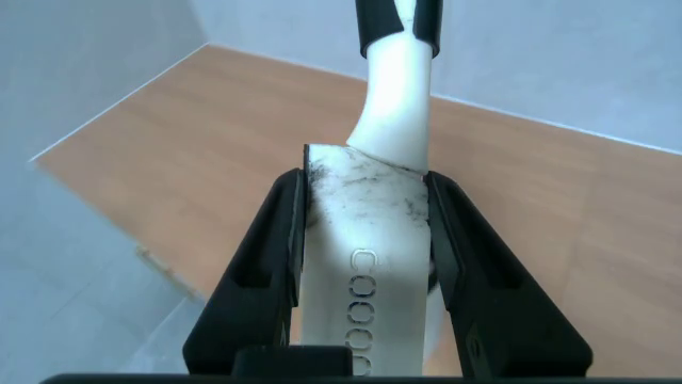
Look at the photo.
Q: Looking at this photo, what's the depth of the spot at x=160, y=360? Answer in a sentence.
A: Along the camera's viewing axis, the spot at x=160, y=360 is 127.9 cm out.
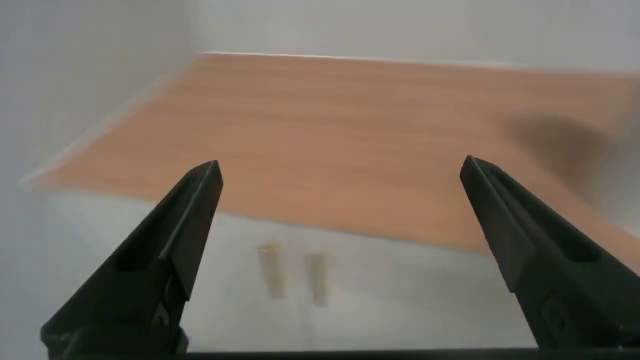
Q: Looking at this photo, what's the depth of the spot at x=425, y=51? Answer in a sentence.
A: Along the camera's viewing axis, the spot at x=425, y=51 is 81.2 cm out.
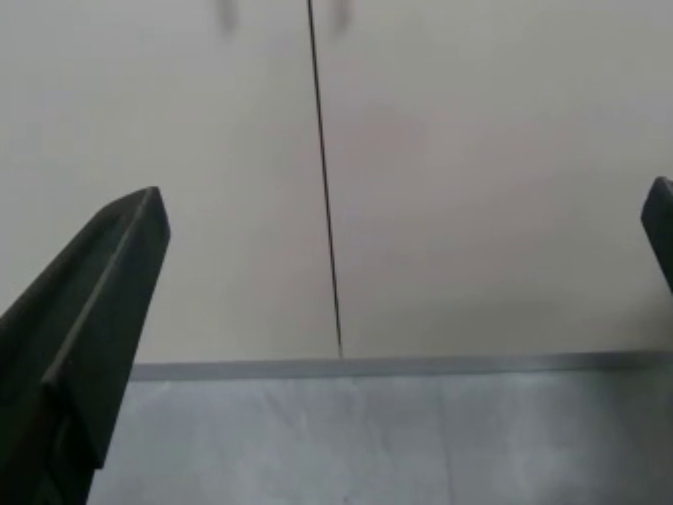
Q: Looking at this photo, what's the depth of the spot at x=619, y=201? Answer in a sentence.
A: Along the camera's viewing axis, the spot at x=619, y=201 is 56.6 cm out.
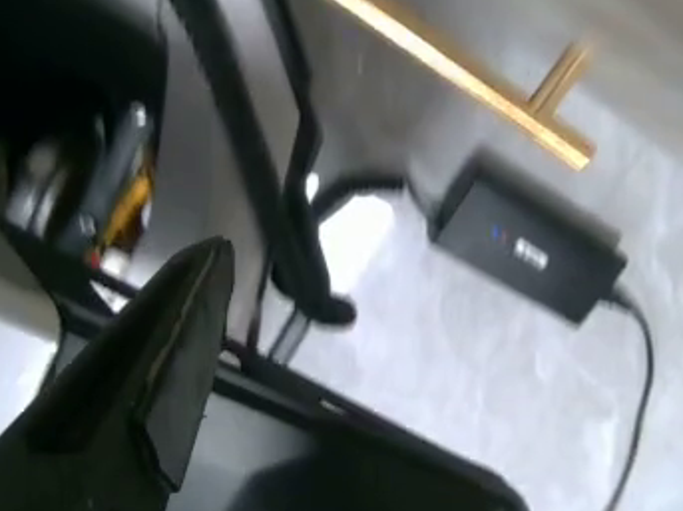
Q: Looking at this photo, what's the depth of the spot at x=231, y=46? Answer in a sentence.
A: Along the camera's viewing axis, the spot at x=231, y=46 is 41.2 cm out.
